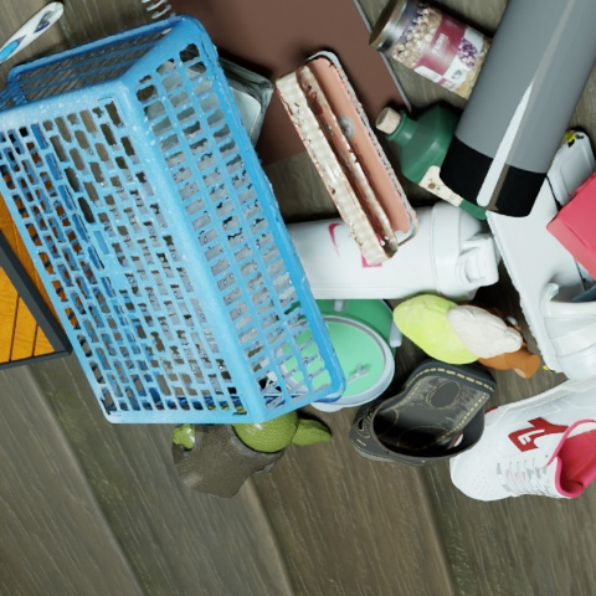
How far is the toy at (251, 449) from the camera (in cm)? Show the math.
Edges: (173, 459), (331, 439)
Real size across the view: about 17.3 cm
Size in the image = sqrt((331 - 173)^2 + (459 - 439)^2) = 159 px
Focal length: about 1140 px
Distance = focal length * real size / size in the image = 1140 * 17.3 / 159 = 124.0 cm
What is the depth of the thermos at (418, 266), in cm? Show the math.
Edges: (296, 252), (497, 248)
Real size across the view: about 18.8 cm
Size in the image = sqrt((497 - 296)^2 + (252 - 248)^2) = 201 px
Distance = focal length * real size / size in the image = 1140 * 18.8 / 201 = 106.6 cm
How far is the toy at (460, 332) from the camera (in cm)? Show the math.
Edges: (392, 310), (520, 347)
Real size across the view: about 11.9 cm
Size in the image = sqrt((520 - 392)^2 + (347 - 310)^2) = 133 px
Distance = focal length * real size / size in the image = 1140 * 11.9 / 133 = 102.0 cm
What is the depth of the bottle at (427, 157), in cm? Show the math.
Edges: (441, 102), (472, 216)
Real size across the view: about 10.4 cm
Size in the image = sqrt((472 - 441)^2 + (216 - 102)^2) = 118 px
Distance = focal length * real size / size in the image = 1140 * 10.4 / 118 = 100.5 cm
